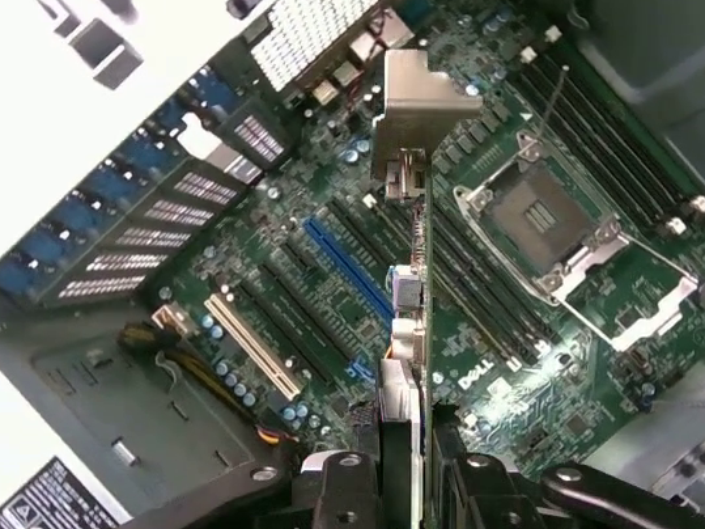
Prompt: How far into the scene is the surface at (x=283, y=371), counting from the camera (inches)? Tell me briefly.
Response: Somewhere near 13.2 in.

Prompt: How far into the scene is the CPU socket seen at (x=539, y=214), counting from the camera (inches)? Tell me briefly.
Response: Somewhere near 13.2 in.

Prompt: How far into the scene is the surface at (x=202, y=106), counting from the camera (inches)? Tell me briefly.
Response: Somewhere near 9.4 in.

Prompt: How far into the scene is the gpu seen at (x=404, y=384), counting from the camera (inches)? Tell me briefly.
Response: Somewhere near 5.8 in.

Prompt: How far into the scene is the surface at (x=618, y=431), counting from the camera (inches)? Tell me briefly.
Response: Somewhere near 13.1 in.

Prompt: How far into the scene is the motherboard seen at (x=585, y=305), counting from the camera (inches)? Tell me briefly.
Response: Somewhere near 13.1 in.

